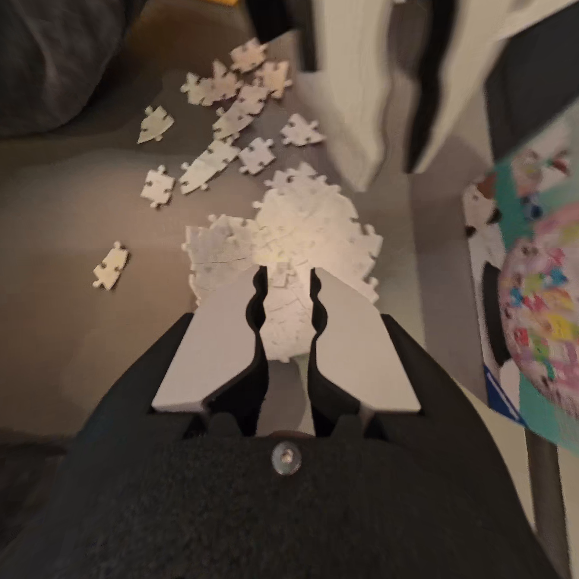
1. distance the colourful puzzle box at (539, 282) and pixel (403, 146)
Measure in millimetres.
Approximately 161 millimetres
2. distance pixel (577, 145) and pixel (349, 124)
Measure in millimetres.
Approximately 137 millimetres
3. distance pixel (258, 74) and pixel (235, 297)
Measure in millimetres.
Approximately 261 millimetres
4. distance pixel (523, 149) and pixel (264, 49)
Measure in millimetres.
Approximately 252 millimetres
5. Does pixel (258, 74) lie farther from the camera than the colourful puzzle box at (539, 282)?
Yep
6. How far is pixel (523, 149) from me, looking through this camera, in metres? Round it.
Approximately 0.16 metres
